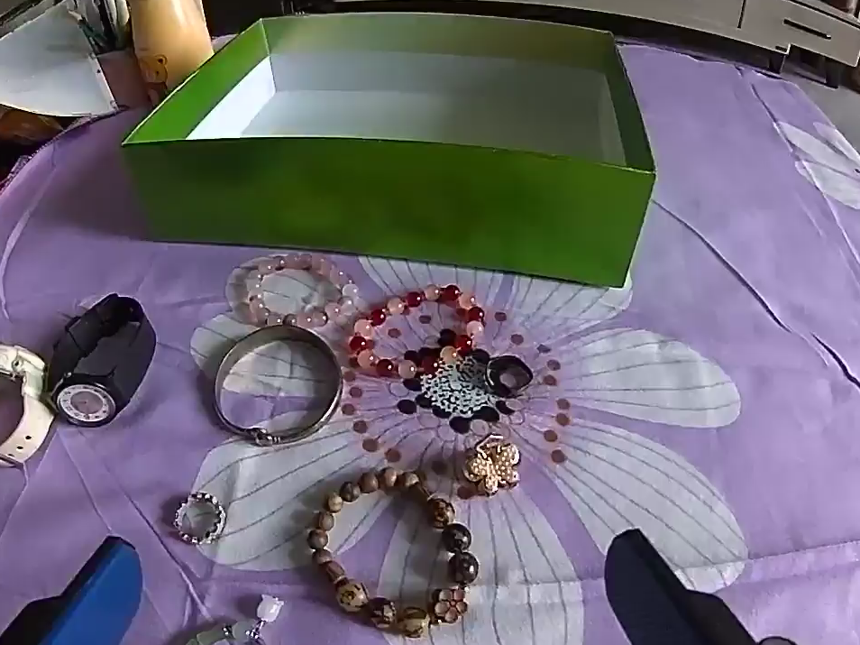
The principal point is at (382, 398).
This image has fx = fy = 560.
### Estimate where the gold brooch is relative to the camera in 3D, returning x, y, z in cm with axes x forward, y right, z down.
(20.6, 4.4, 3.3)

